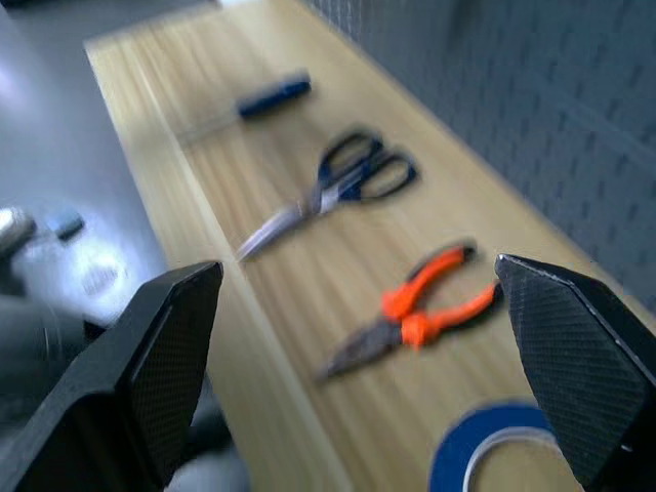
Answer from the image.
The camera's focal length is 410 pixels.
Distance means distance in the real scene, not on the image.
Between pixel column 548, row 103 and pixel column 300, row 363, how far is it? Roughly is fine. 0.25m
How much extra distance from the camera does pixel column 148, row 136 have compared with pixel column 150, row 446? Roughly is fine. 0.35m
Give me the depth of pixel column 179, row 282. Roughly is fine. 0.08m
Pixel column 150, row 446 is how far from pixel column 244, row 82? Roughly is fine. 0.46m
